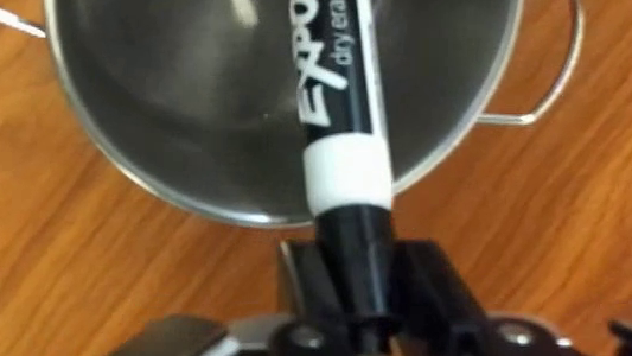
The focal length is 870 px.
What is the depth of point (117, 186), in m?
0.26
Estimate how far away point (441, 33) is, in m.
0.20
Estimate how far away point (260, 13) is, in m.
0.24
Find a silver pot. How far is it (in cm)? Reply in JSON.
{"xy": [165, 31], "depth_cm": 23.6}
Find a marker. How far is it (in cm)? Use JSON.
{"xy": [349, 177], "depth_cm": 16.1}
